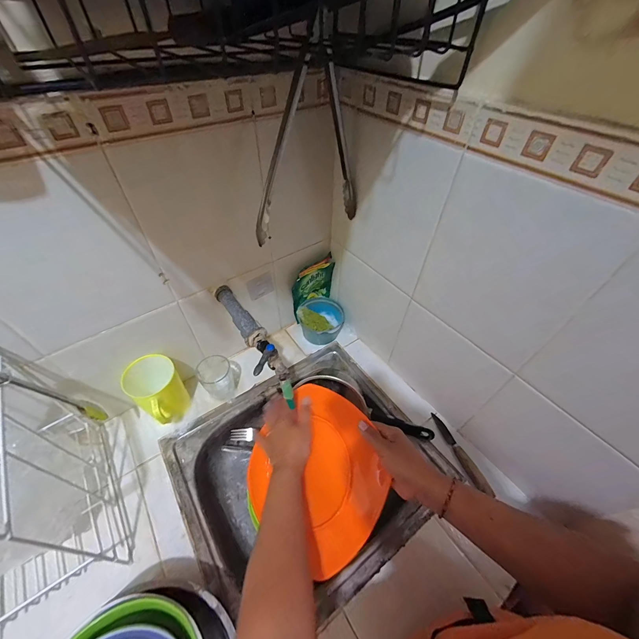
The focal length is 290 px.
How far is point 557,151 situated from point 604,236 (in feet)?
0.319

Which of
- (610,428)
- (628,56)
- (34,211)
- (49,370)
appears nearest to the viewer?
(628,56)

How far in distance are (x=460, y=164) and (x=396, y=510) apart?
21.36 inches

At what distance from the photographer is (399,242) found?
0.492m

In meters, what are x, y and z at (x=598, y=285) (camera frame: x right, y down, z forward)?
(0.307, -0.037, 0.320)

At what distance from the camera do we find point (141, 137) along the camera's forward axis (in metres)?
0.346

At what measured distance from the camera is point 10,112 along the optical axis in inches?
10.80

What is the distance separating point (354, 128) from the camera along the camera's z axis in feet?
1.502

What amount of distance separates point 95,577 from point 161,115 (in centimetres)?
65.0

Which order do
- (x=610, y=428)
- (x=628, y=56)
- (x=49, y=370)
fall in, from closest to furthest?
(x=628, y=56), (x=610, y=428), (x=49, y=370)

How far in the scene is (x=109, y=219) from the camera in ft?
1.230

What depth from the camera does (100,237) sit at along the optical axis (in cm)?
38.4

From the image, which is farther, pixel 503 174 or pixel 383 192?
pixel 383 192

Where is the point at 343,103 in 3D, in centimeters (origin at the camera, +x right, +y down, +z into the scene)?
(3.7, -33.5, 45.1)

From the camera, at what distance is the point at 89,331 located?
460 mm

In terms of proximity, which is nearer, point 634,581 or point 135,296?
point 634,581

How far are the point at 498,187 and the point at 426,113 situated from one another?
0.129m

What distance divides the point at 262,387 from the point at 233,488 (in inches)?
8.37

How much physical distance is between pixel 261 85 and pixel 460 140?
266 mm

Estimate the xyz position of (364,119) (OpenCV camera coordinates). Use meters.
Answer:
(0.067, -0.300, 0.435)

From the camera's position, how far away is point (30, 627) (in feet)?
1.306

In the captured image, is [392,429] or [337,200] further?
[337,200]

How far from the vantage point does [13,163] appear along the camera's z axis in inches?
11.63
